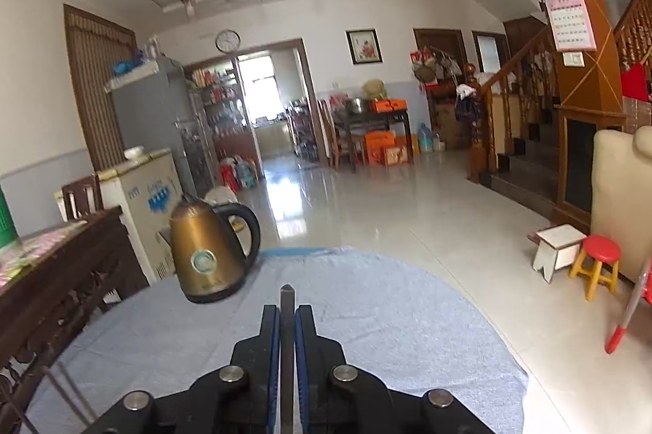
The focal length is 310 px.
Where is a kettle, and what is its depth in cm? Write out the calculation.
Location: (212, 265)
Opposite edges: (204, 303), (219, 204)
Apparent size = sqrt((219 - 204)**2 + (303 - 204)**2) = 100 px
Real size ~ 21.8 cm
Depth = focal length * real size / apparent size = 310 * 21.8 / 100 = 67.6 cm
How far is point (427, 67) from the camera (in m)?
3.939
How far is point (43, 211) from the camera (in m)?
1.569
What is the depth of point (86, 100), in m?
2.141
